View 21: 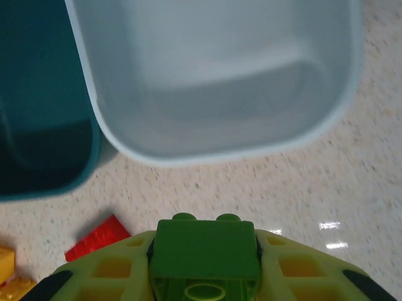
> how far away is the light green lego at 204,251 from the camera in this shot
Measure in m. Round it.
0.07 m
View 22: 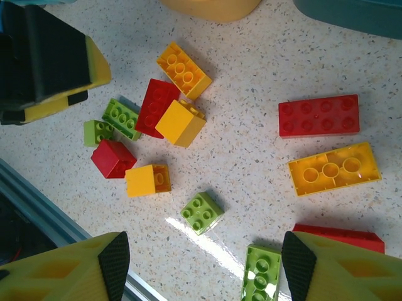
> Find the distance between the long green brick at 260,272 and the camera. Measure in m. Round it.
0.23 m
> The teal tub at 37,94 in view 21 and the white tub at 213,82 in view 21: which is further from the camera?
The teal tub
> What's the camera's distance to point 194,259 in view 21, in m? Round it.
0.07 m
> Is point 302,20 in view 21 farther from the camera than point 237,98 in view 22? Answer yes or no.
No
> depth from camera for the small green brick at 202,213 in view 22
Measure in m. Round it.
0.25 m
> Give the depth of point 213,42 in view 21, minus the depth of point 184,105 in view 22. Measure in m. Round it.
-0.06 m
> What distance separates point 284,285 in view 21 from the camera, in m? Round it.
0.06 m
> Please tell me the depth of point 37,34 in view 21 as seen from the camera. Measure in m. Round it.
0.23 m
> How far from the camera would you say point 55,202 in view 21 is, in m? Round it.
0.26 m
